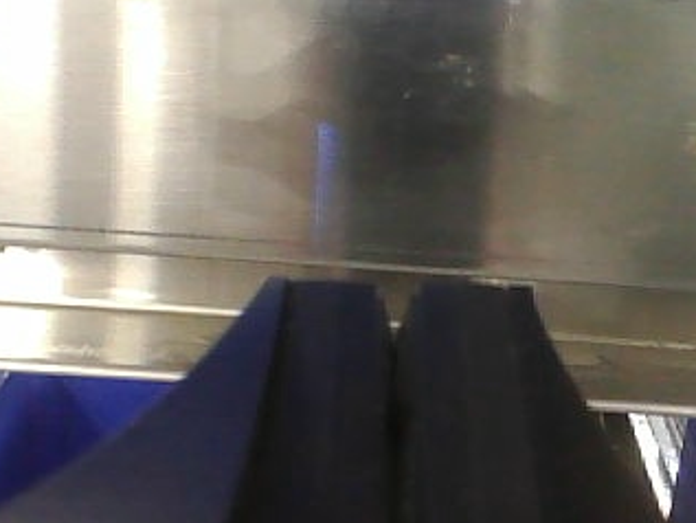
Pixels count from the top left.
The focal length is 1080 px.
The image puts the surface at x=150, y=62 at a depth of 9.1 inches.
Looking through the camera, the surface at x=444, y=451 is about 3.3 inches away.
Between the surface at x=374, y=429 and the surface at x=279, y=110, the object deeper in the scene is the surface at x=279, y=110.
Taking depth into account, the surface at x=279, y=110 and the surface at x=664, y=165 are 3.3 inches apart.
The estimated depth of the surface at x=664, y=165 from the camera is 9.3 inches.
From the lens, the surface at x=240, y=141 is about 9.3 inches away.
